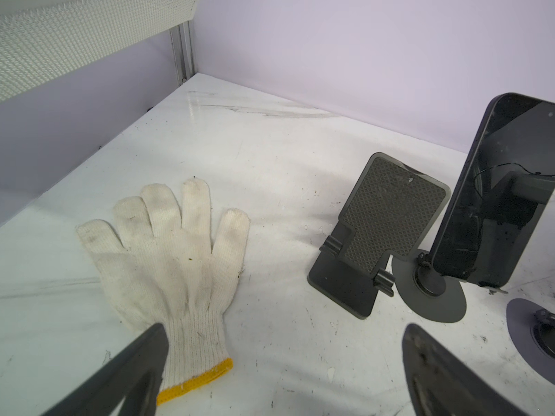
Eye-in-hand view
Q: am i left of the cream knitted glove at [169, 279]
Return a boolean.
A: False
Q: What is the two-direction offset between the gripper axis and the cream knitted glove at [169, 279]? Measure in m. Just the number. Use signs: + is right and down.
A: [-0.111, 0.068]
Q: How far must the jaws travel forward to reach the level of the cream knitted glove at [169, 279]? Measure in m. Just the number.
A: 0.102
